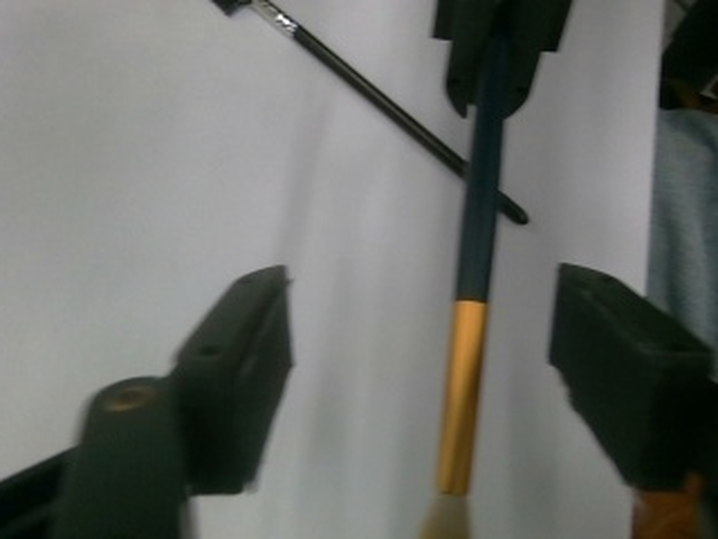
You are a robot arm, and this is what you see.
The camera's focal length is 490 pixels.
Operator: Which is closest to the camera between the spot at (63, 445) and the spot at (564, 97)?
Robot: The spot at (63, 445)
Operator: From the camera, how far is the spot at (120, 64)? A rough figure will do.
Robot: 18 cm
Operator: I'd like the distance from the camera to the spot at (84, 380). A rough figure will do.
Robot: 15 cm
